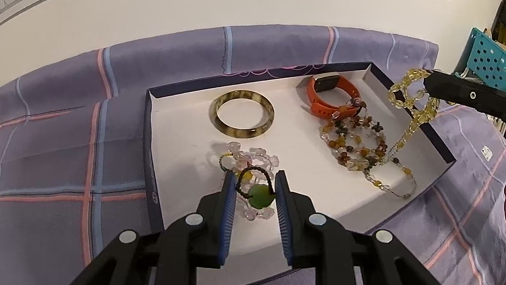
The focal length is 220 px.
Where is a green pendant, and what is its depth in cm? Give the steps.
Pixel: (259, 198)
Opposite edges: (250, 204), (269, 189)
Size in pixels = sqrt((269 - 250)^2 + (204 - 189)^2) = 24 px
Real size: about 1.3 cm
Distance = focal length * real size / size in pixels = 220 * 1.3 / 24 = 11.9 cm
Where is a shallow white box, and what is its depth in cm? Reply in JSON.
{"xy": [187, 146], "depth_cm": 19.3}
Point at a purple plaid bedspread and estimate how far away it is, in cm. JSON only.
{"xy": [68, 174], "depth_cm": 15.0}
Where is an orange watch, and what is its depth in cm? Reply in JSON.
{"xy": [327, 81], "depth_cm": 25.5}
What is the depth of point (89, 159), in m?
0.17
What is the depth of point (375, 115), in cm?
25.1
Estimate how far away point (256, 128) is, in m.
0.21
